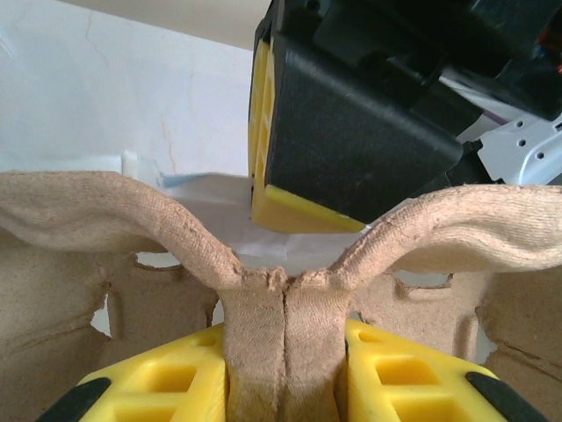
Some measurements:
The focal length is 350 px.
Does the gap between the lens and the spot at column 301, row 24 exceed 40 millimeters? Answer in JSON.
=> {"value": true}
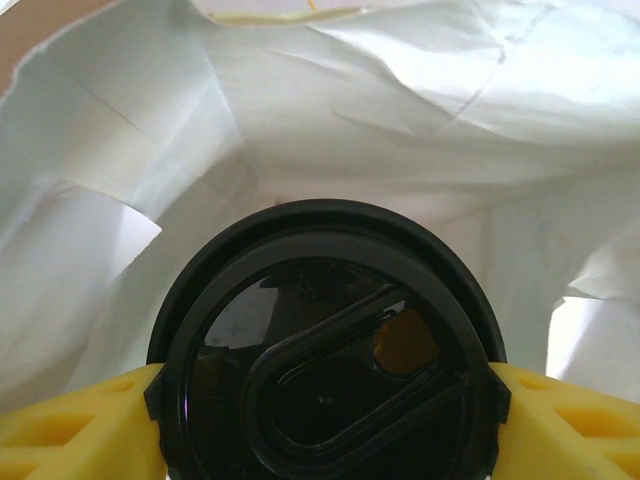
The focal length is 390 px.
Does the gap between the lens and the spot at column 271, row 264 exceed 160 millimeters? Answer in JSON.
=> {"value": false}
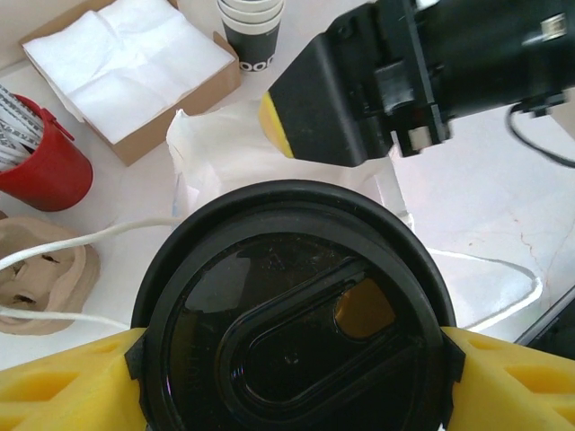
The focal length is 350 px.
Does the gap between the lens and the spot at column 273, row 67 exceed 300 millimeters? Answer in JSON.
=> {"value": true}
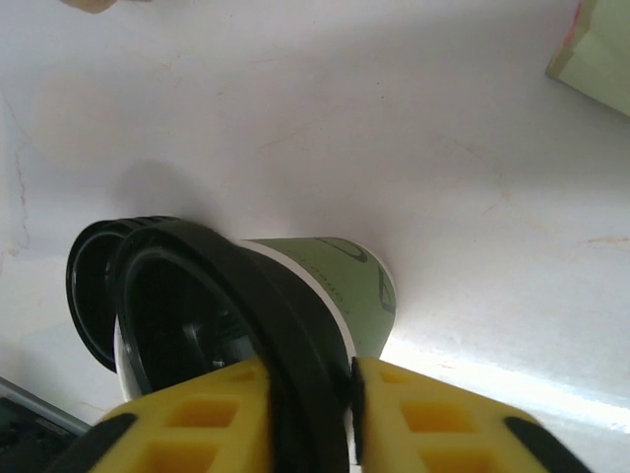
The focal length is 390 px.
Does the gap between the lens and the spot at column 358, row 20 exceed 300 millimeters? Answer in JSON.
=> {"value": false}
